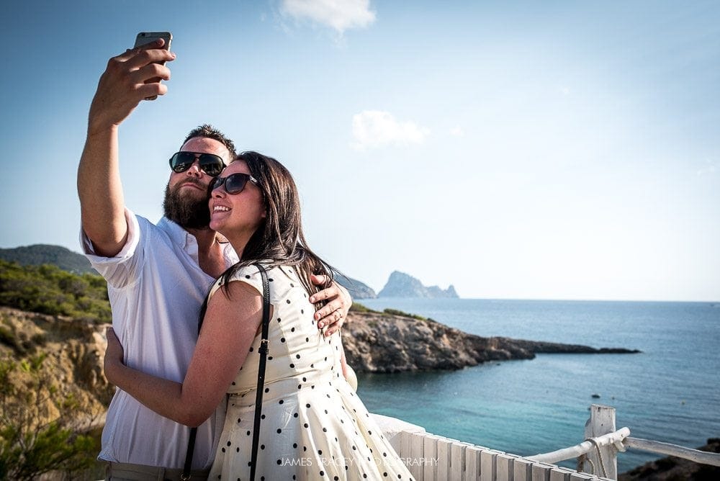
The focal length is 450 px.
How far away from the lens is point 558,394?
151 feet

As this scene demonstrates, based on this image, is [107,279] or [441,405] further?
[441,405]

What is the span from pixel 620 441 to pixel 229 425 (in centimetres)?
404

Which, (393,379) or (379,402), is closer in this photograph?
(379,402)

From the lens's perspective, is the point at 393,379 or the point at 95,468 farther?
the point at 393,379

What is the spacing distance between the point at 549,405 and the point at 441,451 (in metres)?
44.1

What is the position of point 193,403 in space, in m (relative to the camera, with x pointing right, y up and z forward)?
(-0.63, -0.61, 1.71)

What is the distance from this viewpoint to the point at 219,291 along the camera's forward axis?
1.75 metres

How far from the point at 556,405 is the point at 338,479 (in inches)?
1848

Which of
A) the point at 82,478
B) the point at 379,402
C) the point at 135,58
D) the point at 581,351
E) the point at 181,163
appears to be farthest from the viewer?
the point at 581,351

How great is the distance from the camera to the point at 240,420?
183cm

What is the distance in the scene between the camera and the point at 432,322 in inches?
2020

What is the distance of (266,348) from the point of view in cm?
175

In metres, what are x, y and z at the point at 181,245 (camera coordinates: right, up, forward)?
(-0.93, -0.02, 2.35)

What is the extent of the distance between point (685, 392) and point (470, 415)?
1100 inches

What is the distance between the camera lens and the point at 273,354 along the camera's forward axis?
5.89 feet

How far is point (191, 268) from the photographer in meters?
2.21

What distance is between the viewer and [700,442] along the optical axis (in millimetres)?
30500

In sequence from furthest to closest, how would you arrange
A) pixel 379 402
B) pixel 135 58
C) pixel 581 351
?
pixel 581 351 → pixel 379 402 → pixel 135 58

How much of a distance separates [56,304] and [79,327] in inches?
130

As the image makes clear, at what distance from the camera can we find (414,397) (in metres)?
38.7

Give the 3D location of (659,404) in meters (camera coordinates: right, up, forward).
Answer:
(28.53, -15.59, 43.19)

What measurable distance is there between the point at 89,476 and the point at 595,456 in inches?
446
